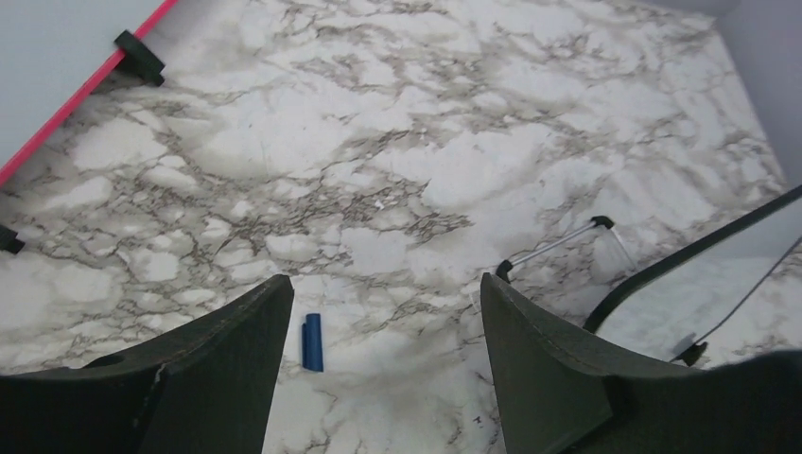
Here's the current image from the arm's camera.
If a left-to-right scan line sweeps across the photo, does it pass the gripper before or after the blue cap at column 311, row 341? after
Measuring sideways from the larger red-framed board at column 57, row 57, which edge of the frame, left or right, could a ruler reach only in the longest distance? right
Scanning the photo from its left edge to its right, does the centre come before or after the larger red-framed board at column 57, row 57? after
